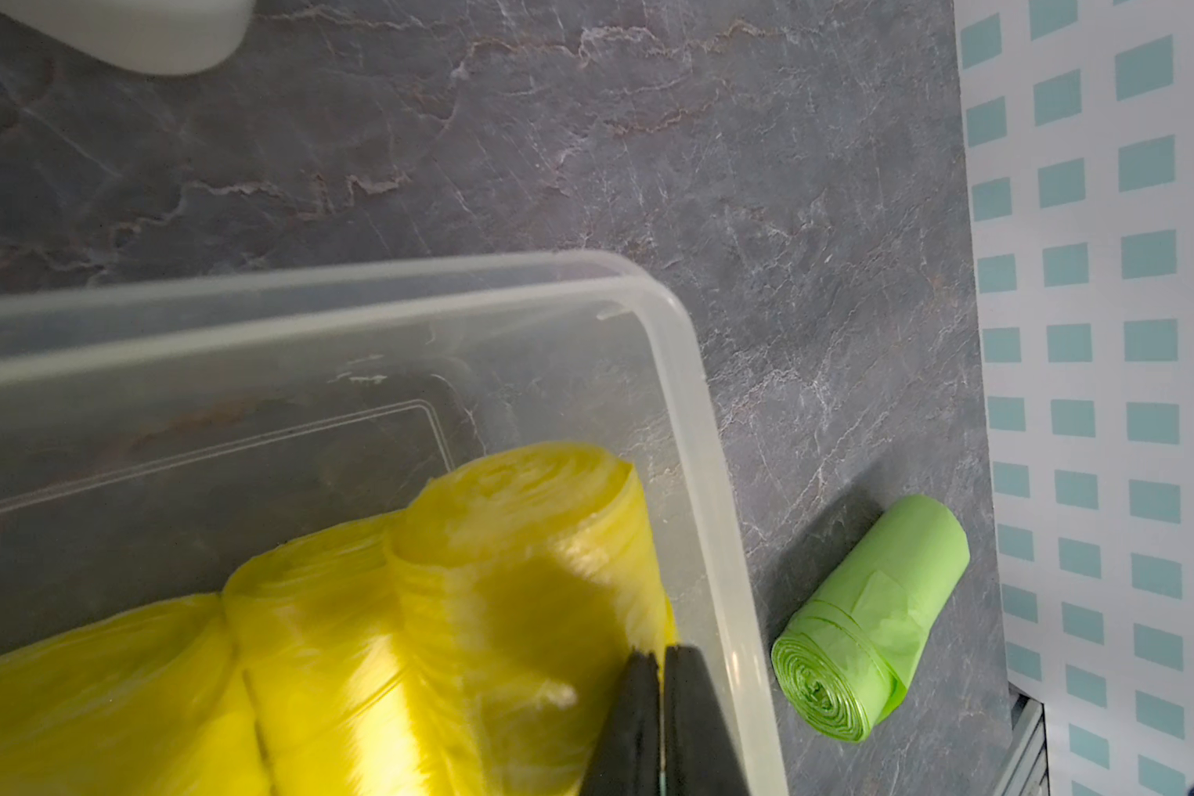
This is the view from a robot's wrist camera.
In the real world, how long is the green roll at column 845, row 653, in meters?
0.131
